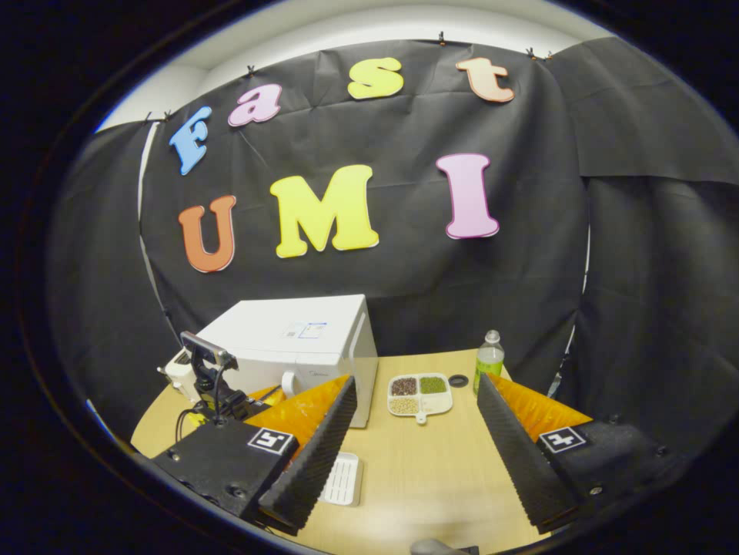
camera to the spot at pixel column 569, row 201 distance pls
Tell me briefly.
It's about 587 millimeters away.
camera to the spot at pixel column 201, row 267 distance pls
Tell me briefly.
It's about 893 millimeters away.
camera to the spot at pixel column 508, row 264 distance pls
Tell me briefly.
It's about 715 millimeters away.
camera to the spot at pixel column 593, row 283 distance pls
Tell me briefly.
It's about 593 millimeters away.
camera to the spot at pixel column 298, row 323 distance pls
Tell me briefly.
It's about 561 millimeters away.
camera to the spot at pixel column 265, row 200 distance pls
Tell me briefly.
It's about 784 millimeters away.
